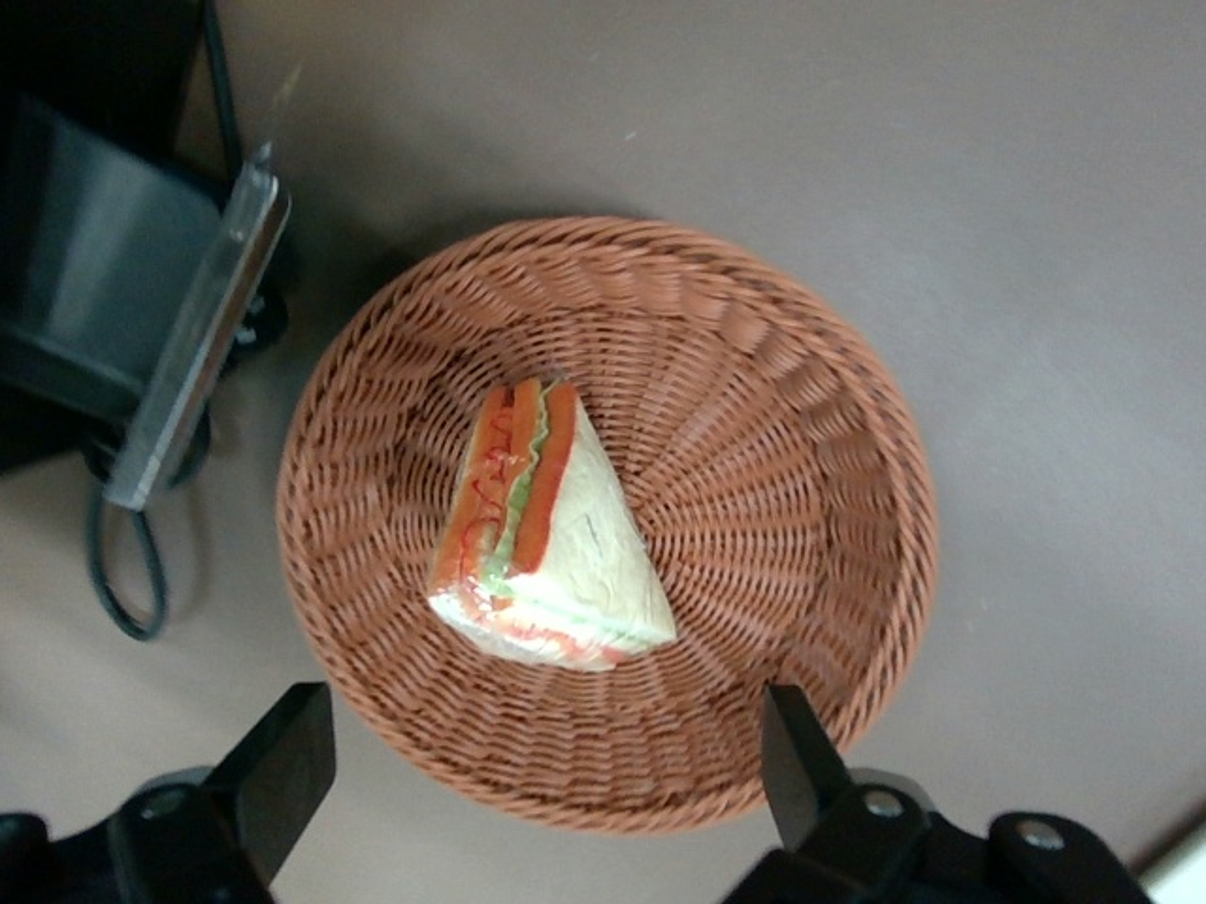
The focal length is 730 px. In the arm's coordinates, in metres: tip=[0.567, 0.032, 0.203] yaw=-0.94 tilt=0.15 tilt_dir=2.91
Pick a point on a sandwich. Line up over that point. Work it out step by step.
Sandwich: pixel (547, 537)
Spot straight below the gripper: (618, 489)
Offset right in the picture ~ -0.019 m
Offset up in the picture ~ 0.001 m
Picture right, in the arm's axes = (cos(yaw), sin(yaw)) = (cos(-0.94), sin(-0.94)) = (0.590, -0.808)
Picture up, in the arm's axes = (-sin(yaw), cos(yaw)) = (0.808, 0.590)
Move = offset right * picture right + offset up * picture up = -0.019 * (0.590, -0.808) + 0.001 * (0.808, 0.590) = (-0.010, 0.016) m
New position = tip + move = (0.567, 0.032) + (-0.010, 0.016) = (0.557, 0.048) m
Length of the move = sqrt((-0.010)**2 + 0.016**2) = 0.019 m
Lined up already (within 0.02 m)? 0.019 < 0.02, so yes
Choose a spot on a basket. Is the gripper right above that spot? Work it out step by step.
Basket: pixel (792, 473)
Spot straight below the gripper: (618, 489)
Offset right in the picture ~ 0.078 m
Offset up in the picture ~ -0.003 m
Picture right, in the arm's axes = (cos(yaw), sin(yaw)) = (cos(-0.94), sin(-0.94)) = (0.590, -0.808)
Picture up, in the arm's axes = (-sin(yaw), cos(yaw)) = (0.808, 0.590)
Move = offset right * picture right + offset up * picture up = 0.078 * (0.590, -0.808) + (-0.003) * (0.808, 0.590) = (0.044, -0.065) m
New position = tip + move = (0.567, 0.032) + (0.044, -0.065) = (0.611, -0.033) m
Length of the move = sqrt(0.044**2 + (-0.065)**2) = 0.078 m
Lined up (within 0.02 m)? 0.078 >= 0.02, so no
